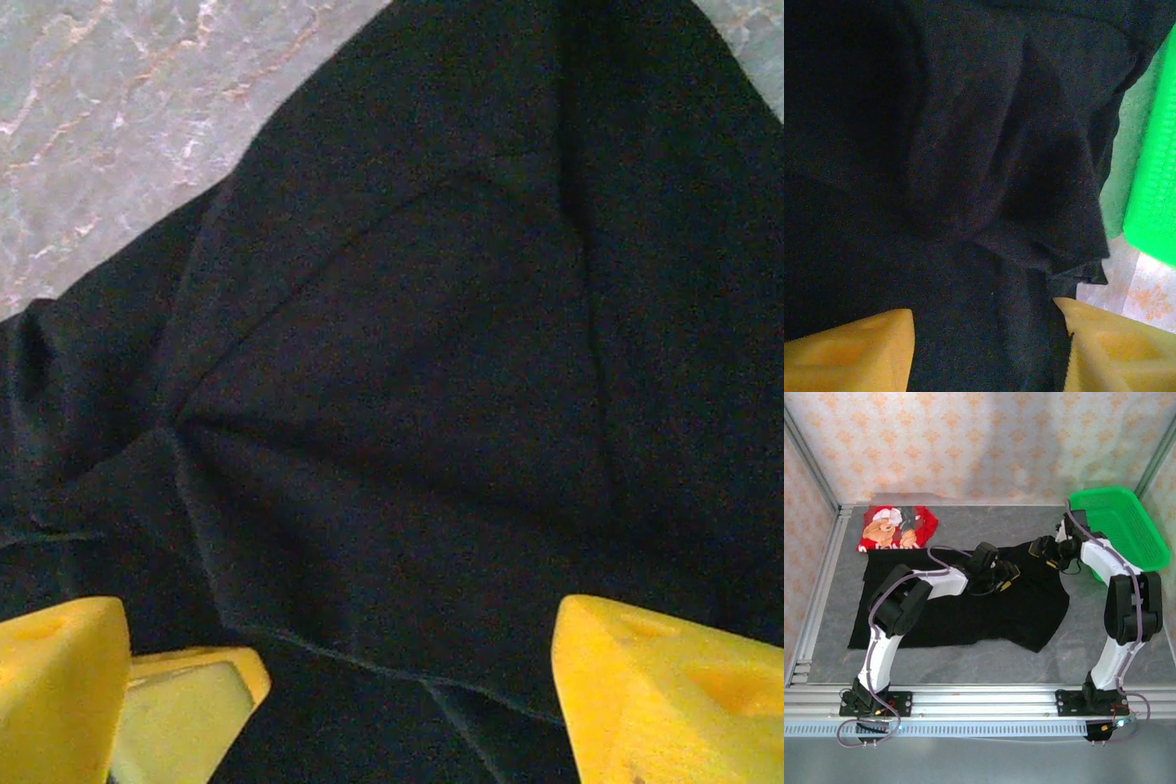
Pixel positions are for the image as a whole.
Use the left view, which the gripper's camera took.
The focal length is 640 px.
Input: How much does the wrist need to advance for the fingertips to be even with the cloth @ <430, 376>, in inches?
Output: 3.2 in
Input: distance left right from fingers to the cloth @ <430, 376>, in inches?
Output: Right by 0.9 in
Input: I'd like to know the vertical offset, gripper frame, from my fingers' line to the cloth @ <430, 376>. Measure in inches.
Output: Up by 0.1 in
